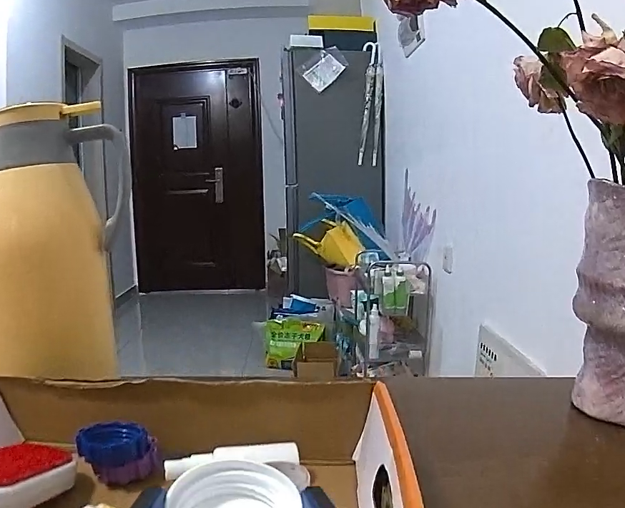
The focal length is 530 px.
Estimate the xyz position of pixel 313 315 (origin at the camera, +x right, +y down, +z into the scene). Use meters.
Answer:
(0.006, 0.325, 2.806)

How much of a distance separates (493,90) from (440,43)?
0.530m

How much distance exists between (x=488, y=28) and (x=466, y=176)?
1.620 feet

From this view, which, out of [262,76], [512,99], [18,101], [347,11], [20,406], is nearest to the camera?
[20,406]

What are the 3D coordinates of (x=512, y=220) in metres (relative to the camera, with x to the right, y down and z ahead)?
(0.517, -0.106, 1.318)

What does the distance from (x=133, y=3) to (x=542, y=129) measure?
4.148m

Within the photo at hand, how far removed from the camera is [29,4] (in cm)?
260.0

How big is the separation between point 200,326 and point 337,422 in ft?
11.142

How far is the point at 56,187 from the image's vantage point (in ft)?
1.494

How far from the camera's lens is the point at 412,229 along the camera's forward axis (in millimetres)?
2350

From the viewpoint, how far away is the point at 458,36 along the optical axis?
5.325 ft

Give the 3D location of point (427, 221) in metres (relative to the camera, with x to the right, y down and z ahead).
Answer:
(0.464, -0.142, 2.120)

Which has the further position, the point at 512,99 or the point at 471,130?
the point at 471,130

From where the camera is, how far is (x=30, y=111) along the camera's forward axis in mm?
442

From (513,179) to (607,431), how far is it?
3.119ft

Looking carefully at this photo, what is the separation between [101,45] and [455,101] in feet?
10.921

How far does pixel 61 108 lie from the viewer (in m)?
0.461

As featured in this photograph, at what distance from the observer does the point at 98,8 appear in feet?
12.550

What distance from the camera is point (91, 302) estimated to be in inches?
18.81

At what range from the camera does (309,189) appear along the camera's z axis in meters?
2.996

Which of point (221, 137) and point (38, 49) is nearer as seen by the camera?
point (38, 49)

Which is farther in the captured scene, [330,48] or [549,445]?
[330,48]

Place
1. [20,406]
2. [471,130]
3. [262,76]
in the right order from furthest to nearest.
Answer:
[262,76] > [471,130] > [20,406]
